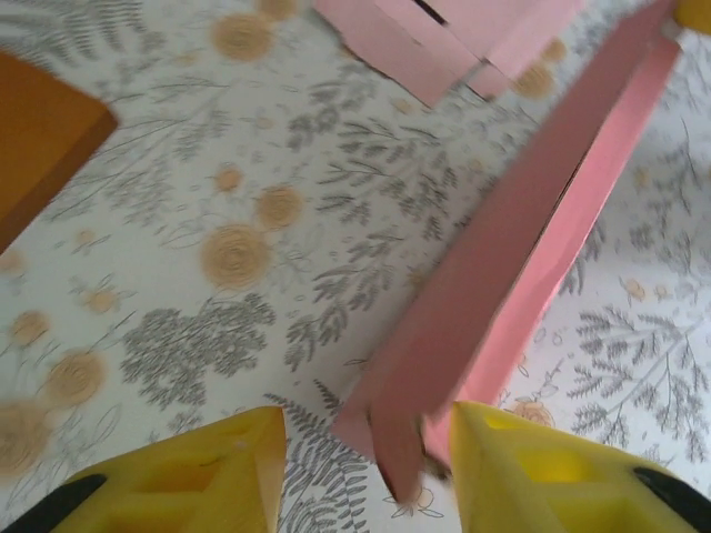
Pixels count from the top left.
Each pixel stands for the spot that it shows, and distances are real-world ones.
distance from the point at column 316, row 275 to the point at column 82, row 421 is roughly 14.6 centimeters
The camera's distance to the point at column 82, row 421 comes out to 22.3 centimeters.
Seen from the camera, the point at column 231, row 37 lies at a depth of 31.7 centimeters.
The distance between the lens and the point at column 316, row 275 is 26.4 centimeters.
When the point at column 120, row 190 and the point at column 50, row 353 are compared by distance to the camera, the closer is the point at column 50, row 353.
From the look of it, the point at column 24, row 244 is 25.0 centimeters from the camera.
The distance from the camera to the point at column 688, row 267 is 29.5 centimeters.
